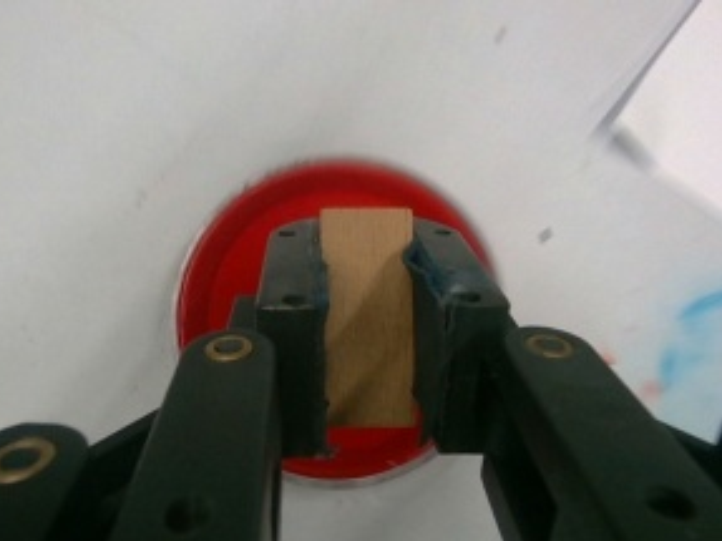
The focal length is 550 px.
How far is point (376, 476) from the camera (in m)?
0.140
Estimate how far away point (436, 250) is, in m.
0.094
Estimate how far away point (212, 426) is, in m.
0.062
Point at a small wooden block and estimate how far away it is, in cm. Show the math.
Pixel: (366, 235)
Edge pixels: (365, 209), (369, 425)
Size in the image = sqrt((369 - 365)**2 + (425 - 209)**2) = 216 px
True size ~ 4.0 cm
Depth = focal length * true size / size in the image = 550 * 4.0 / 216 = 10.2 cm
